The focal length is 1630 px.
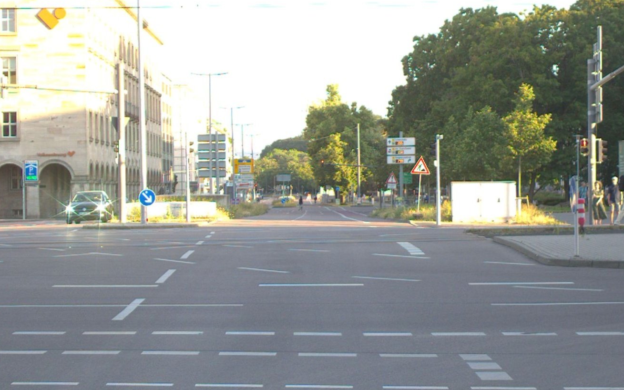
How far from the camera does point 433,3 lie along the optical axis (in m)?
39.2

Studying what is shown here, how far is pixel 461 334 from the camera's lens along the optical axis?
16468 mm

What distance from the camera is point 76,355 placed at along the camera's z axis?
14.4m

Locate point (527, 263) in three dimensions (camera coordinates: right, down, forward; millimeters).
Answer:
(3548, 1130, 26893)

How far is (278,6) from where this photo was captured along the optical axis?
128ft

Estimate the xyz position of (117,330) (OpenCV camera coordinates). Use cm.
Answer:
(-200, 138, 1674)

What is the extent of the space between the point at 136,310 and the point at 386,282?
545 cm

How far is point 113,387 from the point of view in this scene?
1222cm

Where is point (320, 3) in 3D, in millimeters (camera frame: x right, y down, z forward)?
(191, -4540, 39116)

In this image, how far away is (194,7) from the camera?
1528 inches

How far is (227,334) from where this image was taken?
1637 cm

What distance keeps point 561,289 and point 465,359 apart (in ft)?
25.3

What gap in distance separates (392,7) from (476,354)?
977 inches

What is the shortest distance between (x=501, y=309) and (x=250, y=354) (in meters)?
5.23

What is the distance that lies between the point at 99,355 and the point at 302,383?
2574mm

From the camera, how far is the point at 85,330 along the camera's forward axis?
55.0 ft

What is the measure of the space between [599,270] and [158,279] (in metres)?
6.82

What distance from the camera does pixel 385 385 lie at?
12546mm
